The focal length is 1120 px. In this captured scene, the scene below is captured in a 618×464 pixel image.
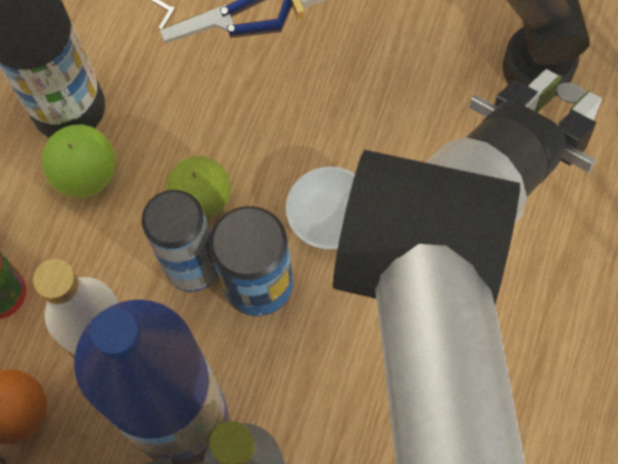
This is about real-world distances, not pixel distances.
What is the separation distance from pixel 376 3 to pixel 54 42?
1.168 feet

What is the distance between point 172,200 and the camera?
3.075 ft

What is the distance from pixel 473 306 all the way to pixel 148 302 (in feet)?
0.80

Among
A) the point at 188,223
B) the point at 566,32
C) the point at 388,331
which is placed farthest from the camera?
the point at 566,32

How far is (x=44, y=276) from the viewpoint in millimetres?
816

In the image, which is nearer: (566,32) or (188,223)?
(188,223)

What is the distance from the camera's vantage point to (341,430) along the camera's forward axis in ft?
3.29

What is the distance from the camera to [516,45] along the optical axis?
1088mm

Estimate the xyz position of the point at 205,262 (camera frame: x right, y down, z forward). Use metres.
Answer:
(-0.092, 0.027, 0.993)

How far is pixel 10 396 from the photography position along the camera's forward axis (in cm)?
96.1

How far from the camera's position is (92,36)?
1.15 metres

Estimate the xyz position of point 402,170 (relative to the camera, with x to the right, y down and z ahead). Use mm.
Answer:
(61, -40, 729)

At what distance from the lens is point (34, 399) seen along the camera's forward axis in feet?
3.18

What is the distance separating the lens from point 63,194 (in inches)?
42.82

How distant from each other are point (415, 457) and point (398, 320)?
9.0cm

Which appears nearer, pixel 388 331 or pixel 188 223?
pixel 388 331

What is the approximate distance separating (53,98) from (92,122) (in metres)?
0.08
